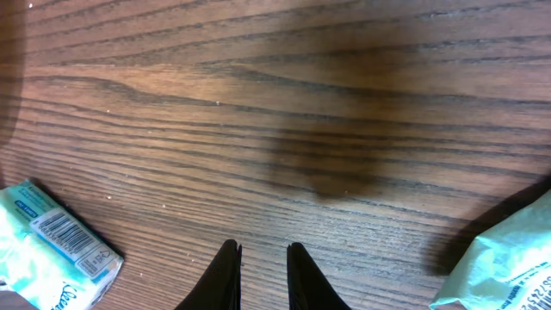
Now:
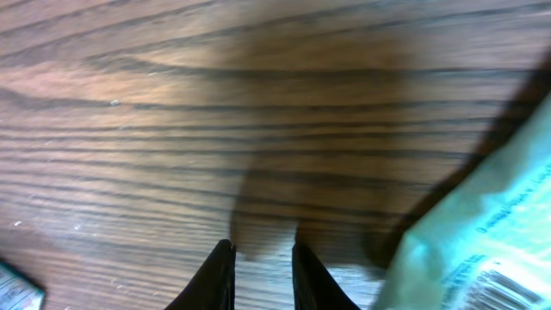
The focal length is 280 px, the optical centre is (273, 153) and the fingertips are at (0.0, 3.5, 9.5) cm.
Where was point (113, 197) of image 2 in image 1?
[201, 183]
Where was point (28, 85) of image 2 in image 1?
[142, 82]
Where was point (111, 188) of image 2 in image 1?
[201, 175]
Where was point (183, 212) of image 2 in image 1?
[265, 201]
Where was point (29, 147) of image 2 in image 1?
[133, 134]
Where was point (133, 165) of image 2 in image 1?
[227, 158]
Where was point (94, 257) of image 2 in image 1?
[174, 233]
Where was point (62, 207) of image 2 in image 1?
[153, 187]
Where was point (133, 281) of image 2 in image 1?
[206, 257]
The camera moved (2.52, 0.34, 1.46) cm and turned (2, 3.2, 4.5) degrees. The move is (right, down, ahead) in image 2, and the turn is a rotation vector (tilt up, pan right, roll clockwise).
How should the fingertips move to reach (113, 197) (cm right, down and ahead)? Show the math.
Same point in image 1: (201, 183)
Lens distortion: small
Corrected for the turn = (201, 183) rotated by (-2, -3.2, -4.5) degrees = (187, 200)
Disparity in x = 187 − 113 = 74 px
Pixels from centre = 187 − 273 = -86 px
Depth = (focal length × move right − pixels from centre × move ahead) / disparity = (280 × 2.52 − (-86) × 1.46) / 74 = (705.6 − (-125.56)) / 74 = 831.16 / 74 = 11.2 cm
Right of the camera = (x − centre x) × depth / focal length = (113 − 273) × 11.2 / 280 = -6.4 cm
Down from the camera = (y − centre y) × depth / focal length = (197 − 153) × 11.2 / 280 = 1.8 cm
Offset = (right, down, depth) − fingertips = (-6.4, 1.8, 11.2) − (0.0, 3.5, 9.5) = (-6.4, -1.7, 1.7) cm
Would closing now pinch that exact spot? no
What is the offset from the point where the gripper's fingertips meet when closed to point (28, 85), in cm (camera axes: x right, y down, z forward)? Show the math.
Same point in image 1: (142, 82)
Lens distortion: small
Corrected for the turn = (142, 82) rotated by (-2, -3.2, -4.5) degrees = (119, 102)
Disparity in x = 119 − 28 = 91 px
Pixels from centre = 119 − 273 = -154 px
Depth = (focal length × move right − pixels from centre × move ahead) / disparity = (280 × 2.52 − (-154) × 1.46) / 91 = (705.6 − (-224.84)) / 91 = 930.44 / 91 = 10.2 cm
Right of the camera = (x − centre x) × depth / focal length = (28 − 273) × 10.2 / 280 = -8.9 cm
Down from the camera = (y − centre y) × depth / focal length = (85 − 153) × 10.2 / 280 = -2.5 cm
Offset = (right, down, depth) − fingertips = (-8.9, -2.5, 10.2) − (0.0, 3.5, 9.5) = (-8.9, -6.0, 0.7) cm
Would closing now pinch that exact spot? no
